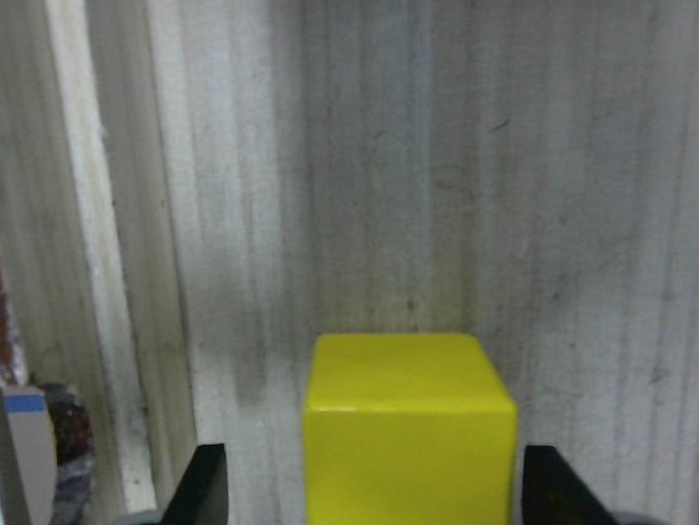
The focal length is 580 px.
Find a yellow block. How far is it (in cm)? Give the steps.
Position in the image: (408, 412)
Edges: (304, 455), (514, 455)
Size in the image = 514 - 304 = 210 px
True size ≈ 4.8 cm
Depth = focal length × true size / size in the image = 580 × 4.8 / 210 = 13.3 cm
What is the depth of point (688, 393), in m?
0.186
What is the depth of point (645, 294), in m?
0.178
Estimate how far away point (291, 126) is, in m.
0.166
